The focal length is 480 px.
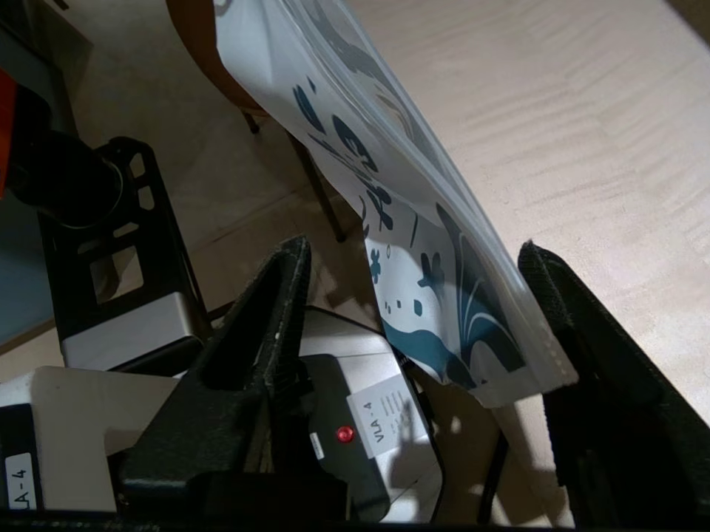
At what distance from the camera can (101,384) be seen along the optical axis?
1.039 feet

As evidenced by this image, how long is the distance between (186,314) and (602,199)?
1.344ft

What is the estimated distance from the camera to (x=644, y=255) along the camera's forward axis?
24.8cm

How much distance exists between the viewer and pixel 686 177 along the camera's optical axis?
0.26m

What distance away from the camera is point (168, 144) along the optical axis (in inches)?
54.67

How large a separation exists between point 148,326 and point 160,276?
5.7 cm

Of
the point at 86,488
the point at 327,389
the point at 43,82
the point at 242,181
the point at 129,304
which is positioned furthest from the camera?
the point at 43,82

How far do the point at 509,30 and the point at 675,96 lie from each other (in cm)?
11.0

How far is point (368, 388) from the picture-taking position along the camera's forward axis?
2.518ft

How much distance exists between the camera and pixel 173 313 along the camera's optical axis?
505 millimetres

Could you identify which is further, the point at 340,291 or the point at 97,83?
the point at 97,83

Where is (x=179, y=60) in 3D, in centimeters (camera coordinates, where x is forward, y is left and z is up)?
(148.1, 54.2, 63.4)

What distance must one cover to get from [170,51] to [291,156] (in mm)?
612

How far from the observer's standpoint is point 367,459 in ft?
2.42

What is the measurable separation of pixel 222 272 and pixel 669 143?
3.555 ft

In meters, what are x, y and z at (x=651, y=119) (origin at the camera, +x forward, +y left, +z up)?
(0.269, -0.173, 0.086)

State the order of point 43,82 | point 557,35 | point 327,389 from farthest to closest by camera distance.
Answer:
point 43,82 → point 327,389 → point 557,35

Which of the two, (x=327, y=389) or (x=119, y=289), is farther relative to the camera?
(x=327, y=389)

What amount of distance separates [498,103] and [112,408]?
318 mm

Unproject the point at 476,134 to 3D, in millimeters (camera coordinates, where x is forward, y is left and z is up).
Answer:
(292, -75, 82)

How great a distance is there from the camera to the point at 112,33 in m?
1.60

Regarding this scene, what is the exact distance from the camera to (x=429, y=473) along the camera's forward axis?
0.71 m

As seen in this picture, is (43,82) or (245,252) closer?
(245,252)
